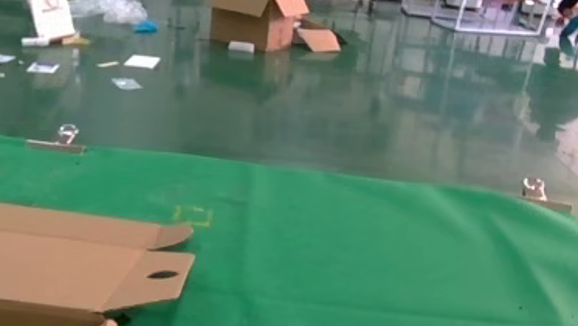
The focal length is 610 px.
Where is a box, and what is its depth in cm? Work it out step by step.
Pixel: (251, 17)
Edges: (211, 16), (293, 23)
Span in the image = √((293 - 211)² + (23 - 16)²) = 82 px
Physical span ≈ 55.1 cm
Depth = focal length · physical span / span in the image = 610 · 55.1 / 82 = 409.9 cm
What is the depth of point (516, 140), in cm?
314.1
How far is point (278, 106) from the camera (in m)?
3.311
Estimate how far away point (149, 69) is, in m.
3.639
